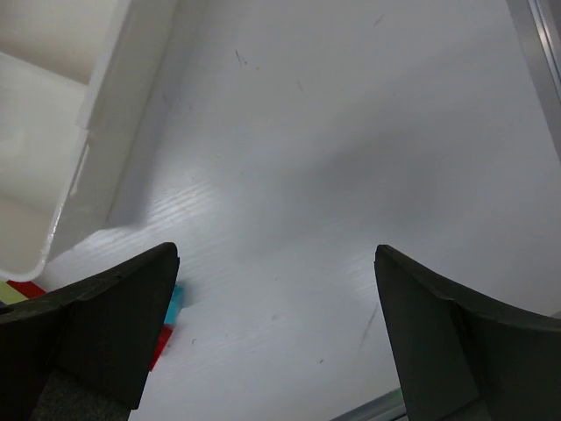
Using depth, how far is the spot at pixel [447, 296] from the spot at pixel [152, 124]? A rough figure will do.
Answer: 267 millimeters
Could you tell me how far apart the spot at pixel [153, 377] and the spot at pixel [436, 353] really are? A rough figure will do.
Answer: 299 millimeters
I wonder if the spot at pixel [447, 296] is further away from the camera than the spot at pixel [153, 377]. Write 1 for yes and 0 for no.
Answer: 0
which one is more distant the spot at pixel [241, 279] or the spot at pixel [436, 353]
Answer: the spot at pixel [241, 279]
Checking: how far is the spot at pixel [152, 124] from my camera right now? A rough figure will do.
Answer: 286 millimeters
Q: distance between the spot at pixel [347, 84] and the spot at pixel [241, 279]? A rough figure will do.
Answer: 193 millimeters
